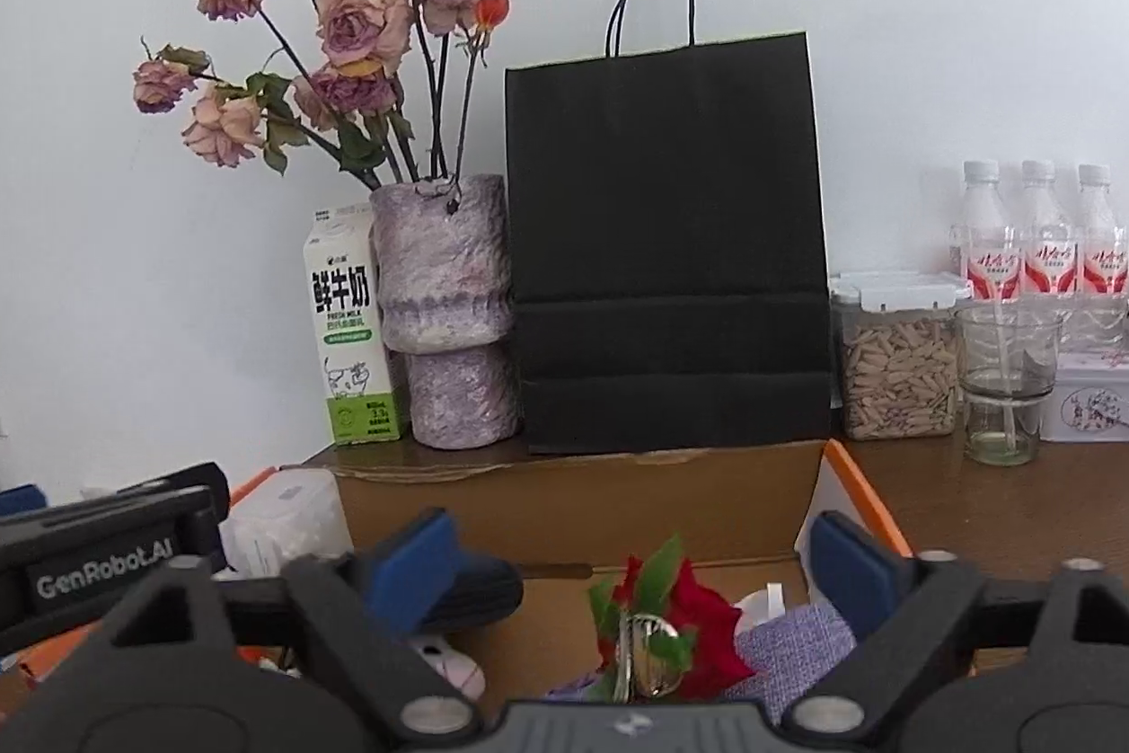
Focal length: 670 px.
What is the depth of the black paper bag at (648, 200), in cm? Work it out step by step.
Actual size ~ 24.9 cm
Endpoints: (509, 208), (819, 192)
Size in pixels = sqrt((819 - 509)**2 + (208 - 192)**2) = 310 px
Distance = focal length * actual size / size in pixels = 670 * 24.9 / 310 = 53.8 cm
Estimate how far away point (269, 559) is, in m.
0.268
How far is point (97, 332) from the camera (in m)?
0.820
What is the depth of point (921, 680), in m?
0.063
